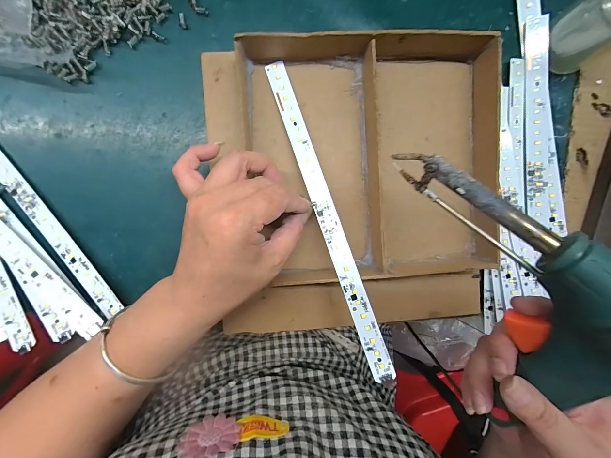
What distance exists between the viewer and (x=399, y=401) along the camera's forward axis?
0.626 meters

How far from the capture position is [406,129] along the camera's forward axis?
0.266 metres

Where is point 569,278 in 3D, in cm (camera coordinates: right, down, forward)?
(13.5, 2.5, 14.3)

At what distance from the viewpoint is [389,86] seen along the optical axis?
262mm

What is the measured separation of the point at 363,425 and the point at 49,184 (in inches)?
13.11

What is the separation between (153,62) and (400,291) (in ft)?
1.023

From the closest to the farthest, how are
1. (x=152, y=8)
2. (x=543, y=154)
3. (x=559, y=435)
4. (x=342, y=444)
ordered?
(x=559, y=435)
(x=342, y=444)
(x=152, y=8)
(x=543, y=154)

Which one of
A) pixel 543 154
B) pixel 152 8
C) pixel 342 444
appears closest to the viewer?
pixel 342 444

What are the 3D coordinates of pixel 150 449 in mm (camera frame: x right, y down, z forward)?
(-100, 142, 180)

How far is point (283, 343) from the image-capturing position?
1.034 feet

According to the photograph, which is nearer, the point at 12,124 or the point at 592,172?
the point at 12,124

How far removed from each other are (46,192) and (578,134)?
1.652ft

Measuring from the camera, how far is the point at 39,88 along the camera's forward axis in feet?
0.789

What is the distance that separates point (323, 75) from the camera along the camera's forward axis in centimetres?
25.5

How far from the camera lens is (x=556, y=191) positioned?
0.890 feet

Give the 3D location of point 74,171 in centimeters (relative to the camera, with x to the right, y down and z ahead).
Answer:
(-20.2, -5.0, 24.5)

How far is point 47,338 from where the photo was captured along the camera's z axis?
237mm

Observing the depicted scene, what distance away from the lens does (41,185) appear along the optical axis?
0.245 meters

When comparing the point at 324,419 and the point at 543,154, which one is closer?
the point at 324,419

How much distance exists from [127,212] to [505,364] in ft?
1.047

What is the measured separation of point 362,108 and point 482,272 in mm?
201

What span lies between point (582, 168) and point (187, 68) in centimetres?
39.2
